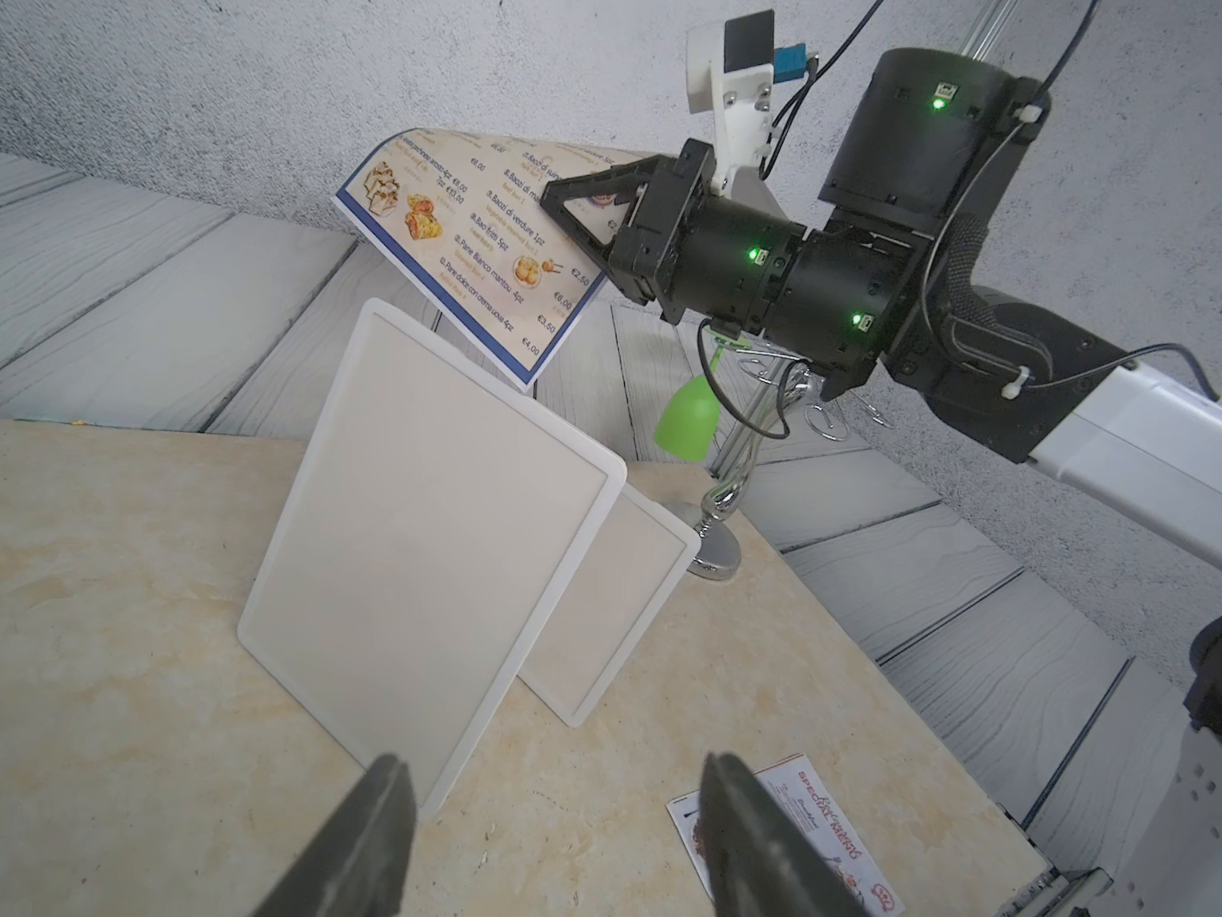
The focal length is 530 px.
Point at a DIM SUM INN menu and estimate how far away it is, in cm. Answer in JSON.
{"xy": [441, 198], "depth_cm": 34.1}
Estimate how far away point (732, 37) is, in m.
0.267
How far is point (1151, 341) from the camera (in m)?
0.592
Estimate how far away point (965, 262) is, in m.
0.235
